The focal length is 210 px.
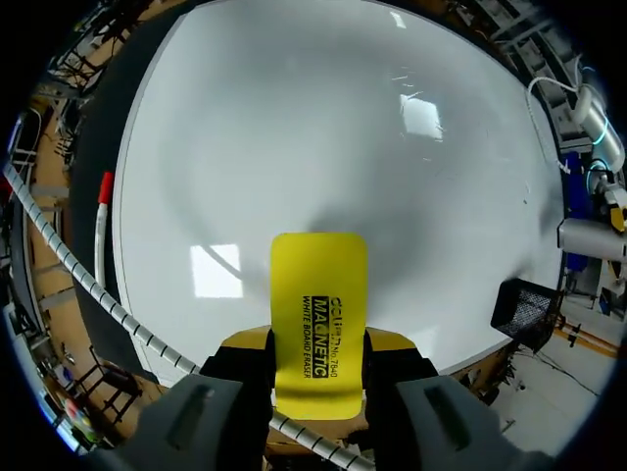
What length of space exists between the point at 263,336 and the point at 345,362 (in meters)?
0.040

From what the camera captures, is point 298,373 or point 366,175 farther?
point 366,175

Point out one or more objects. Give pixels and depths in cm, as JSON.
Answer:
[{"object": "whiteboard", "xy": [323, 129], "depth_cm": 16.2}, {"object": "eraser", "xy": [318, 314], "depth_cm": 8.8}]

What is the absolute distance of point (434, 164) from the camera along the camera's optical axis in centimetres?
17.7

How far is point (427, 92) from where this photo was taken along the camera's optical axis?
0.170 meters

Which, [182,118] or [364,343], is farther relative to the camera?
[182,118]

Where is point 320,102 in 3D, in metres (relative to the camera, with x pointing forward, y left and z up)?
(0.160, -0.002, 0.126)

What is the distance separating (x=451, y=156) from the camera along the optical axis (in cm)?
17.9

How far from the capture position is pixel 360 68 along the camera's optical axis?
16.0 cm

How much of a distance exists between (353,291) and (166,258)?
0.171 meters

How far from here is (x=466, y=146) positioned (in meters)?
0.180

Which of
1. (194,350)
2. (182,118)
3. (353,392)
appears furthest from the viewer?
(194,350)

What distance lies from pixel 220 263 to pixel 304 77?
19.2 centimetres

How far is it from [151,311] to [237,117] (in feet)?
0.702

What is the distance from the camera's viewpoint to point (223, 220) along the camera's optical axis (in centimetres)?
15.9

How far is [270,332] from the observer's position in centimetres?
8.8

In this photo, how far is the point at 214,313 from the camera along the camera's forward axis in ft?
0.541

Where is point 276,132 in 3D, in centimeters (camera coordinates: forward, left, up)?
(15.8, 3.6, 9.2)
